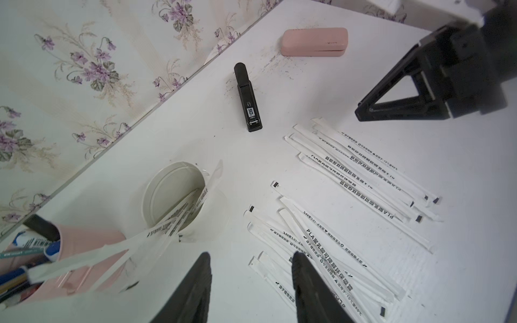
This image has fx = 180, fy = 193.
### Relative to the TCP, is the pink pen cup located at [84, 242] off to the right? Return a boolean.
False

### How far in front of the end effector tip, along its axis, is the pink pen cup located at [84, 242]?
12.3 cm.

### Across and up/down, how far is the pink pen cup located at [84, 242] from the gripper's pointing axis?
Left by 25.1 cm / down by 13.4 cm.

